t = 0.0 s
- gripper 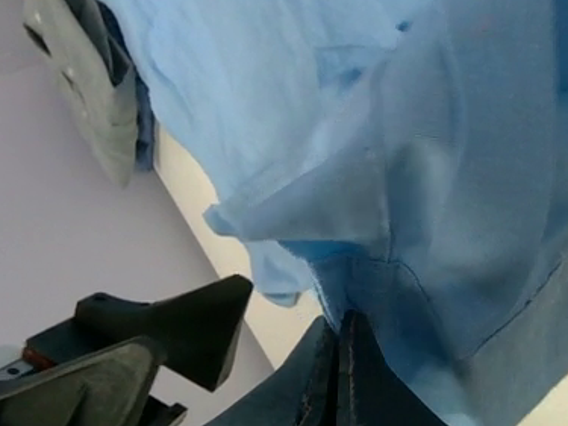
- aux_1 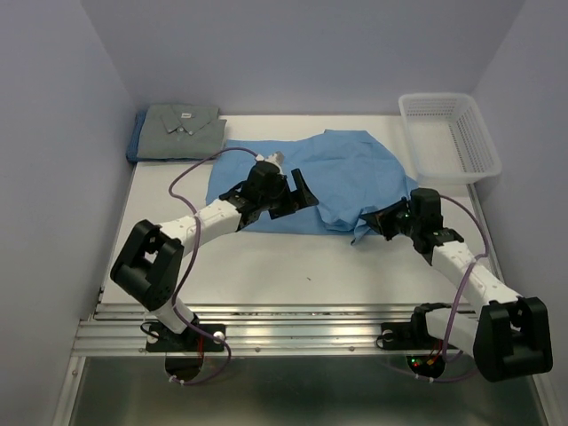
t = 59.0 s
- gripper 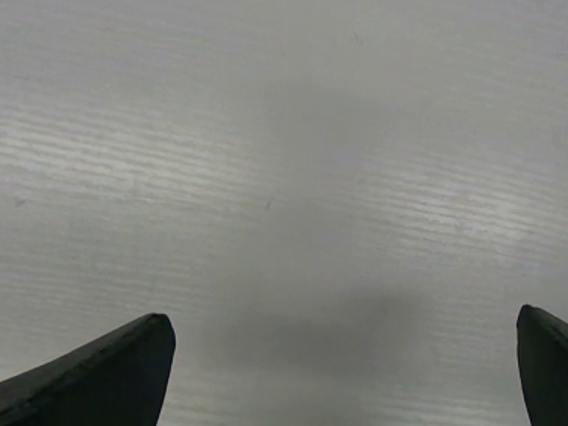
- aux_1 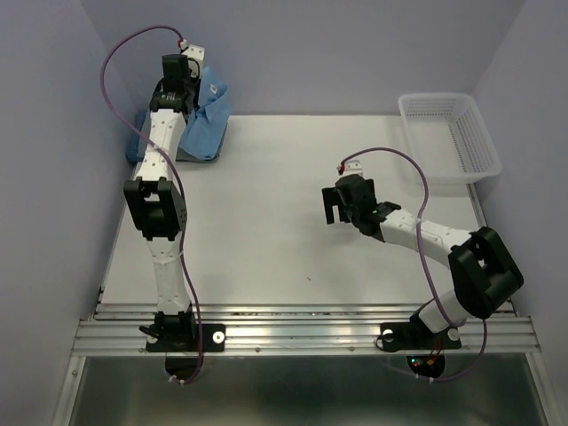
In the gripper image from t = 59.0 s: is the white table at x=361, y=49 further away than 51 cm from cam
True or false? false
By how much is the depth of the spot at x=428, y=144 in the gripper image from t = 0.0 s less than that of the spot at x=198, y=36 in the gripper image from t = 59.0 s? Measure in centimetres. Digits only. 9
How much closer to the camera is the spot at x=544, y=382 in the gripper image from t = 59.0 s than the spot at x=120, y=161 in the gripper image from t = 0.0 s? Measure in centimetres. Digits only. 70
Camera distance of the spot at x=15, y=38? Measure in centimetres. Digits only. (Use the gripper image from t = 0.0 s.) 89
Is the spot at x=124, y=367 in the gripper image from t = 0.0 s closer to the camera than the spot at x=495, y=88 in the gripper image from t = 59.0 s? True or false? false
